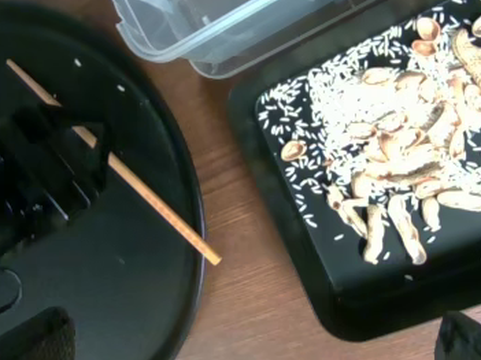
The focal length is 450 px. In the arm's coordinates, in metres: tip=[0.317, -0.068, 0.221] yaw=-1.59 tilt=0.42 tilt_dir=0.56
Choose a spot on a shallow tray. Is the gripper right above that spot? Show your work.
Shallow tray: at (385, 296)
Where the gripper would land: (329, 195)
Error right in the picture ≈ 0.040 m
Error up in the picture ≈ -0.070 m
Picture right, in the arm's axes = (cos(yaw), sin(yaw)) = (cos(-1.59), sin(-1.59)) = (-0.019, -1.000)
Picture up, in the arm's axes = (-sin(yaw), cos(yaw)) = (1.000, -0.019)
Move = error right × picture right + error up × picture up = 0.040 × (-0.019, -1.000) + (-0.070) × (1.000, -0.019) = (-0.071, -0.039) m
Target = tip + move = (0.317, -0.068) + (-0.071, -0.039) = (0.246, -0.107) m
Length of the move = √((-0.071)² + (-0.039)²) = 0.081 m
Lined up (within 0.02 m)? 0.081 ≥ 0.02, so no
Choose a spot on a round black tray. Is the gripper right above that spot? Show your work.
Round black tray: at (114, 268)
Where the gripper would land: (329, 195)
Error right in the picture ≈ -0.173 m
Error up in the picture ≈ -0.068 m
Picture right, in the arm's axes = (cos(yaw), sin(yaw)) = (cos(-1.59), sin(-1.59)) = (-0.019, -1.000)
Picture up, in the arm's axes = (-sin(yaw), cos(yaw)) = (1.000, -0.019)
Move = error right × picture right + error up × picture up = -0.173 × (-0.019, -1.000) + (-0.068) × (1.000, -0.019) = (-0.065, 0.174) m
Target = tip + move = (0.317, -0.068) + (-0.065, 0.174) = (0.252, 0.106) m
Length of the move = √((-0.065)² + 0.174²) = 0.186 m
Lined up (within 0.02 m)? 0.186 ≥ 0.02, so no
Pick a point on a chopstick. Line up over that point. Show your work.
Chopstick: at (87, 136)
Where the gripper would land: (329, 195)
Error right in the picture ≈ -0.164 m
Error up in the picture ≈ 0.040 m
Picture right, in the arm's axes = (cos(yaw), sin(yaw)) = (cos(-1.59), sin(-1.59)) = (-0.019, -1.000)
Picture up, in the arm's axes = (-sin(yaw), cos(yaw)) = (1.000, -0.019)
Move = error right × picture right + error up × picture up = -0.164 × (-0.019, -1.000) + 0.040 × (1.000, -0.019) = (0.043, 0.163) m
Target = tip + move = (0.317, -0.068) + (0.043, 0.163) = (0.360, 0.095) m
Length of the move = √(0.043² + 0.163²) = 0.169 m
Lined up to begin with (within 0.02 m)? 0.169 ≥ 0.02, so no
